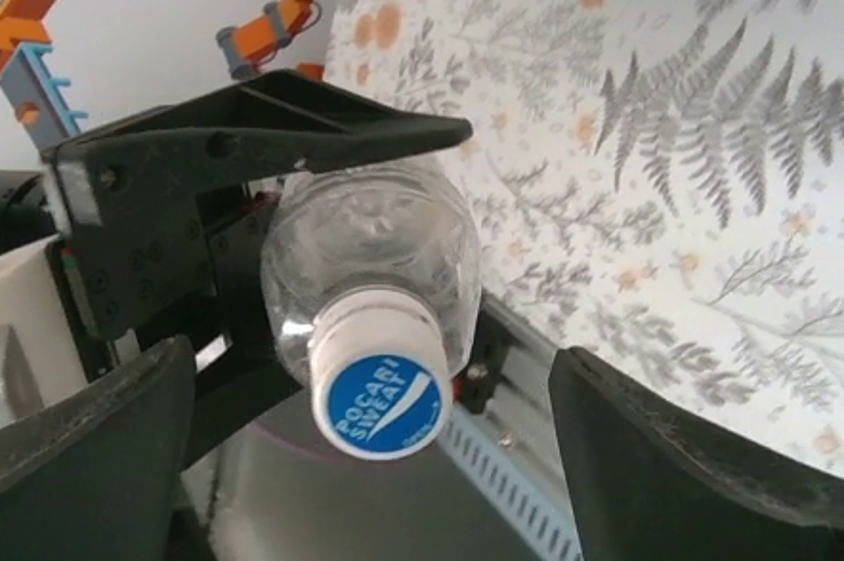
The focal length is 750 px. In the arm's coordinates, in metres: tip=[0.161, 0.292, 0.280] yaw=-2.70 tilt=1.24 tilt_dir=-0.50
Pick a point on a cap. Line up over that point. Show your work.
Cap: at (379, 359)
Going straight down, the gripper lands at: (384, 355)
Error right in the picture ≈ -0.001 m
Error up in the picture ≈ 0.000 m
Picture right, in the arm's axes = (cos(yaw), sin(yaw)) = (cos(-2.70), sin(-2.70)) = (-0.904, -0.427)
Picture up, in the arm's axes = (-sin(yaw), cos(yaw)) = (0.427, -0.904)
Move = error right * picture right + error up * picture up = -0.001 * (-0.904, -0.427) + 0.000 * (0.427, -0.904) = (0.001, 0.000) m
Goal = tip + move = (0.161, 0.292) + (0.001, 0.000) = (0.162, 0.292) m
Length of the move = sqrt(0.001^2 + 0.000^2) = 0.001 m
Lined up already (within 0.02 m)? 0.001 < 0.02, so yes
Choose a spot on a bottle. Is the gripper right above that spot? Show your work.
Bottle: at (369, 254)
Going straight down, the gripper lands at: (384, 355)
Error right in the picture ≈ -0.034 m
Error up in the picture ≈ 0.020 m
Picture right, in the arm's axes = (cos(yaw), sin(yaw)) = (cos(-2.70), sin(-2.70)) = (-0.904, -0.427)
Picture up, in the arm's axes = (-sin(yaw), cos(yaw)) = (0.427, -0.904)
Move = error right * picture right + error up * picture up = -0.034 * (-0.904, -0.427) + 0.020 * (0.427, -0.904) = (0.039, -0.004) m
Goal = tip + move = (0.161, 0.292) + (0.039, -0.004) = (0.200, 0.288) m
Length of the move = sqrt(0.039^2 + (-0.004)^2) = 0.039 m
Lined up (within 0.02 m)? 0.039 >= 0.02, so no
